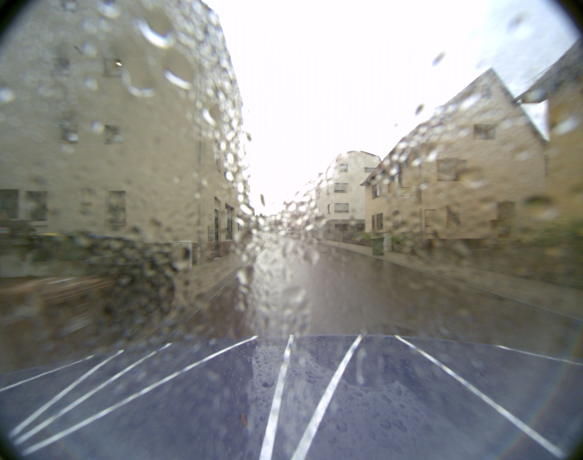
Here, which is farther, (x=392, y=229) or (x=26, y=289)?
(x=392, y=229)

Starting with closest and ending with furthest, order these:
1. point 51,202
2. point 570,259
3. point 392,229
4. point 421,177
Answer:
1. point 570,259
2. point 51,202
3. point 421,177
4. point 392,229

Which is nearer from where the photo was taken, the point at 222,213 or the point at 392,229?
the point at 222,213

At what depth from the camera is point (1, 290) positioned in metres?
5.47

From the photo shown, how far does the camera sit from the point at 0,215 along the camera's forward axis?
7928 millimetres

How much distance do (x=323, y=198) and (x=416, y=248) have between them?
22083 mm

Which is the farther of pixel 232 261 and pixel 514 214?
pixel 514 214

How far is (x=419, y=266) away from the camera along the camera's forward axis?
8.91 m

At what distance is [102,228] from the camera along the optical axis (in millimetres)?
8631

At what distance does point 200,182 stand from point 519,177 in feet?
57.8

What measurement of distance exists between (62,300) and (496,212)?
17.2 metres

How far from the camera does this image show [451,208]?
11709 millimetres

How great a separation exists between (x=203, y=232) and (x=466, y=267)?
10865 millimetres

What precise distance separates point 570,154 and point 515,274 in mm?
3584

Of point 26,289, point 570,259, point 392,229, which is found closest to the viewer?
point 570,259

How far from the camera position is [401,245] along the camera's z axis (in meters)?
12.0

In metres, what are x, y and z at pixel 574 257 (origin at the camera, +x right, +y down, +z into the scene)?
(7.06, 0.63, 5.13)

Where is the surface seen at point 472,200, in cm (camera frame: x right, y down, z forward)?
(1035, -181, 1179)

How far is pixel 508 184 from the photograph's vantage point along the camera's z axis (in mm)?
11941

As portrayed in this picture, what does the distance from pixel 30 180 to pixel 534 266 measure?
1805cm

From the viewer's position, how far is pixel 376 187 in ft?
57.1

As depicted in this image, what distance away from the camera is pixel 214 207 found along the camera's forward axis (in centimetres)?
1057

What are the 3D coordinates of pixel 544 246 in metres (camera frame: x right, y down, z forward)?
(6.53, 0.36, 5.31)
